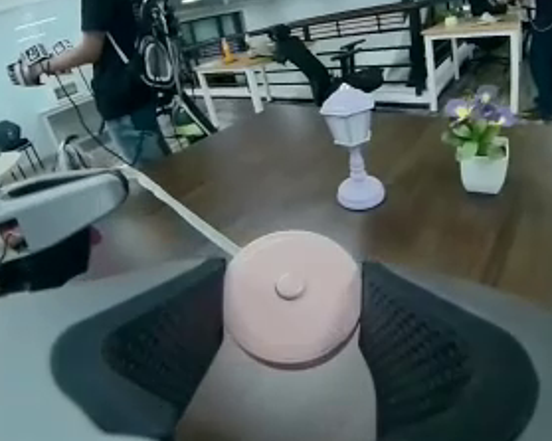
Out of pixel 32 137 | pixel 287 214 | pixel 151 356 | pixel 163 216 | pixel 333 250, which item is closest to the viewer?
pixel 151 356

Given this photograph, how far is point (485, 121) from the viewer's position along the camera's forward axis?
32.6cm

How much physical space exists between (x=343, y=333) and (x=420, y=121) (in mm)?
712

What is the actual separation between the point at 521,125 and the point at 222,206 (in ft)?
2.168

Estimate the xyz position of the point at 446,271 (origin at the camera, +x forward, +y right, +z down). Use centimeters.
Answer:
(33.3, 19.6, 7.0)

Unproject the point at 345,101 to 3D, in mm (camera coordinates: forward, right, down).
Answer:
(373, 95, -158)

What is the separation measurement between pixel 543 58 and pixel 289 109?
2196 millimetres

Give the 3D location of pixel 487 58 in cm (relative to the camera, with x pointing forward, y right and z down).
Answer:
(302.1, 291.3, -198.5)

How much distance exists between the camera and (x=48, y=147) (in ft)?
12.754

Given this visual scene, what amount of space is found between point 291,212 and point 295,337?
40.7 cm

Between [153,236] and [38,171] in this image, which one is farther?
[38,171]

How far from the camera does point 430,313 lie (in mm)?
69

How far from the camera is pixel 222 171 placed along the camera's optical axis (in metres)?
0.691

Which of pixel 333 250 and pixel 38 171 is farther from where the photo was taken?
pixel 38 171

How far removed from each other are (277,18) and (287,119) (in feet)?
16.239

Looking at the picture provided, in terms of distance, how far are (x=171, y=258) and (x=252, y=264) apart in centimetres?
40.1

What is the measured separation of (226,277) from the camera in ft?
0.358

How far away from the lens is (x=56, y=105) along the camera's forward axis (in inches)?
147.44

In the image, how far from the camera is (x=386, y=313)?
0.289 ft

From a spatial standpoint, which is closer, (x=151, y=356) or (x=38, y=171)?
(x=151, y=356)

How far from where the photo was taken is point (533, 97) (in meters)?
2.030

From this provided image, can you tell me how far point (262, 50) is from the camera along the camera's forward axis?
2.520 meters

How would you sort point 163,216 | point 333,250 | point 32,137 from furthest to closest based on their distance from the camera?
1. point 32,137
2. point 163,216
3. point 333,250
